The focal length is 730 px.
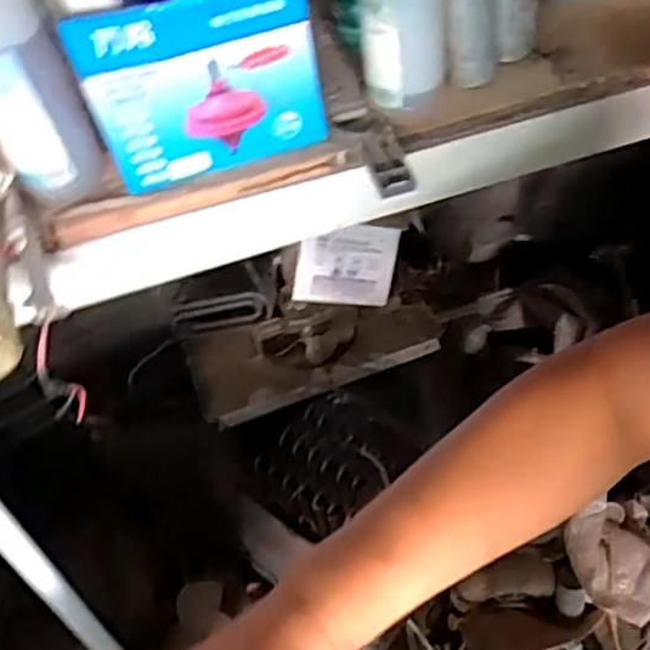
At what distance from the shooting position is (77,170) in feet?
1.922

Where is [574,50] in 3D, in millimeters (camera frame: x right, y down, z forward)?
(233, -255, 669)

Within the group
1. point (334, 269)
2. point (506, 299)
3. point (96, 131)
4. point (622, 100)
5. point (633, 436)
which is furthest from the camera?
point (506, 299)

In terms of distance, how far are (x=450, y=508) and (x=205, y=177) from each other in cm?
36.4

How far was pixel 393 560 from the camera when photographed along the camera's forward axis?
0.361 meters

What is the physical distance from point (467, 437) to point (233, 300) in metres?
0.940

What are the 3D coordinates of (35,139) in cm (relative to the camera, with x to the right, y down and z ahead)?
(-20.9, -13.5, 56.3)

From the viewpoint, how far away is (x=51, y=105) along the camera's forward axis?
21.51 inches

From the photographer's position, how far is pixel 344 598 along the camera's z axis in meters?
0.351

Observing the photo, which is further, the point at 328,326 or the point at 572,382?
the point at 328,326

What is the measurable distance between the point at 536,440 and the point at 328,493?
2.343 ft

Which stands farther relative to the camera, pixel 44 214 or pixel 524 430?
pixel 44 214

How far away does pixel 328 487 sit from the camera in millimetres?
1055

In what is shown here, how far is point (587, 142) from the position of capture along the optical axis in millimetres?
670

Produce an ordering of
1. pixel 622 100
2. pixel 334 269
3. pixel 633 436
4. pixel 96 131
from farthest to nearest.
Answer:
pixel 334 269 > pixel 622 100 > pixel 96 131 > pixel 633 436

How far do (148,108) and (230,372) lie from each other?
762 mm

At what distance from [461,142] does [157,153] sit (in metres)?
0.253

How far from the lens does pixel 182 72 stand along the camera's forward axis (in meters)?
0.543

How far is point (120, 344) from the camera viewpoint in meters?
1.301

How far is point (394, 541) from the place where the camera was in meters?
0.370

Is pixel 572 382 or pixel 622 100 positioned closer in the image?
pixel 572 382

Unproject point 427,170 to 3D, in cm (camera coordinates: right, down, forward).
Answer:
(9.1, -13.5, 64.1)

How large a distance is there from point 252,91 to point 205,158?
67 millimetres
